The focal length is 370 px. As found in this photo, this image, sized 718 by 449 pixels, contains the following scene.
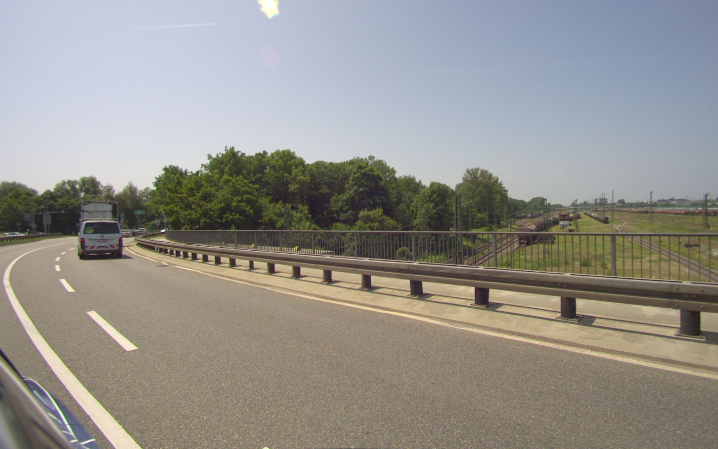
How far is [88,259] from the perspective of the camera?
19.7 m

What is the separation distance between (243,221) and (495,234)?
48.8 metres

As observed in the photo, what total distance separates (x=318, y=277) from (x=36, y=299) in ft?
20.3

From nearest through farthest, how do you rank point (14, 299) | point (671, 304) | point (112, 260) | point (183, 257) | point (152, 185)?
point (671, 304)
point (14, 299)
point (183, 257)
point (112, 260)
point (152, 185)

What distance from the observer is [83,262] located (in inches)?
694

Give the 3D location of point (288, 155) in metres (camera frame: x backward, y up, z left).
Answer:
(-78.72, 14.00, 13.69)

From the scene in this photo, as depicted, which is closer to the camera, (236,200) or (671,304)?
(671,304)

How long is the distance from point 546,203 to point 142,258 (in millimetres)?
62440

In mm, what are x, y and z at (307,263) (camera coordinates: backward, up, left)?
(-9087, -957, 1126)

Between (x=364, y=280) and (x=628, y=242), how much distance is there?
543cm

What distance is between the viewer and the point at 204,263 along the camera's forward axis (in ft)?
48.6

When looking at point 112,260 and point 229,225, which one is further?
point 229,225

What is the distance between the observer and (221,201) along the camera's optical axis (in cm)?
5453

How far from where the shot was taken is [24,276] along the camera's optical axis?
12.2 m

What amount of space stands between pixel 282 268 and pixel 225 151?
69245mm

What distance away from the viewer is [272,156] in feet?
255

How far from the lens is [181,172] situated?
242 ft

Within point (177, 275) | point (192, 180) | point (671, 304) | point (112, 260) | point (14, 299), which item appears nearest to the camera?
point (671, 304)

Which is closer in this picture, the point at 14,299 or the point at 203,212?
the point at 14,299

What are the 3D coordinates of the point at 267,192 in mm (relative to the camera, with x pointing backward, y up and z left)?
(-74182, 6020, 17141)

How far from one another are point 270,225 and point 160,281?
5209 centimetres

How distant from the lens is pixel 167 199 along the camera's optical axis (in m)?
62.0

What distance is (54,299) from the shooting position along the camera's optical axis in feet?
26.5
